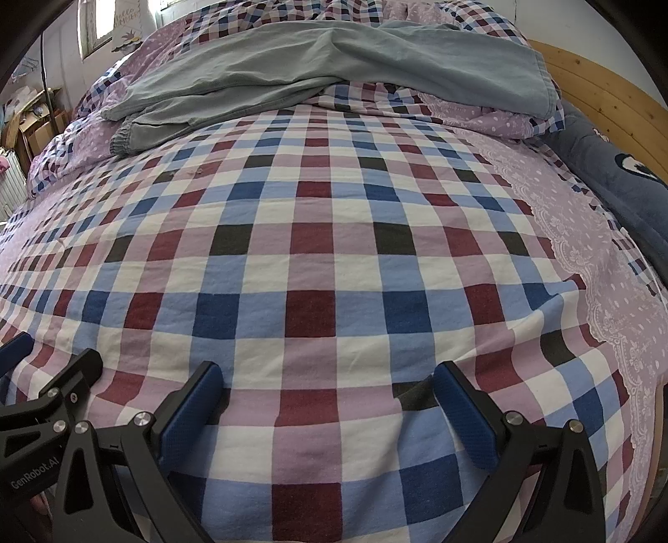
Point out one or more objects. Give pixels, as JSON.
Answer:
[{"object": "wooden headboard", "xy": [605, 87]}, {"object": "dark blue pillow", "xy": [617, 176]}]

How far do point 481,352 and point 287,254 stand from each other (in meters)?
0.116

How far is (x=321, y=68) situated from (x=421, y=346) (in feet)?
1.728

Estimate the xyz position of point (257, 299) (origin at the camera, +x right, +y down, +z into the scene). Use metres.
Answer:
(-0.036, 0.005, 0.126)

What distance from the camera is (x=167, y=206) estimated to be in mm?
172

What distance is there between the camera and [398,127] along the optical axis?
0.291 meters

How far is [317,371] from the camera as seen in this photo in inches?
4.22

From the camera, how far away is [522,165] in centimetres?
25.8

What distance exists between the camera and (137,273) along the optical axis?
132 mm

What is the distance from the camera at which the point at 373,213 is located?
0.167 metres

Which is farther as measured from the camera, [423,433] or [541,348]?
[541,348]

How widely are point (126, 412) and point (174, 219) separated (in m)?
0.140

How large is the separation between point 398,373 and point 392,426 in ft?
0.095

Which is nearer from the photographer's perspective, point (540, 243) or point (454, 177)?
point (540, 243)

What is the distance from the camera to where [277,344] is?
0.113 m

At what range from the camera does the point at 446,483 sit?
0.068m

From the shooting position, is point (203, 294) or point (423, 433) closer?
point (423, 433)

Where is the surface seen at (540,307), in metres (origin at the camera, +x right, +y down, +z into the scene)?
(0.127, 0.011, 0.117)
